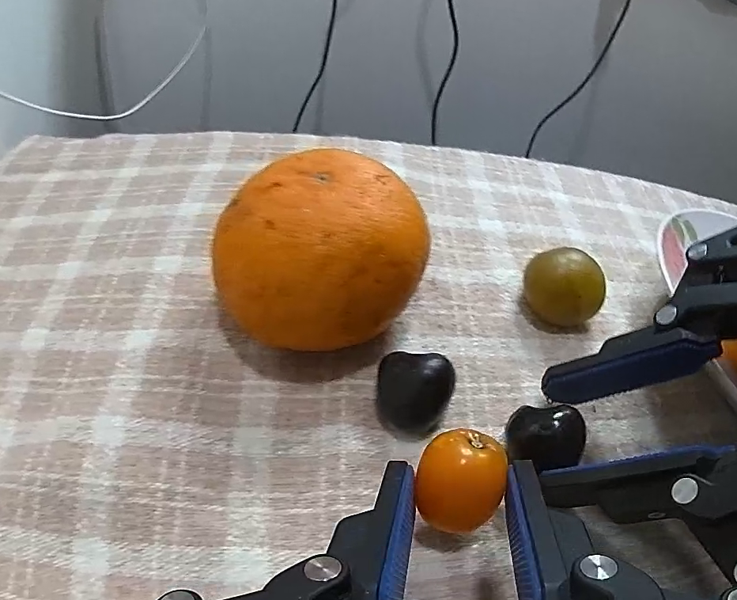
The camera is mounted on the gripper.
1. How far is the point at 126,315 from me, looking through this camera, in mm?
~169 mm.
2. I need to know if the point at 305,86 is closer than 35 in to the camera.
Yes.
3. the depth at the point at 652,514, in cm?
~9.9 cm.
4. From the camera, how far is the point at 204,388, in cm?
~15.2 cm.
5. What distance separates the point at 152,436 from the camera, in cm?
~13.7 cm.
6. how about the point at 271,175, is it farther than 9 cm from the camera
Yes.
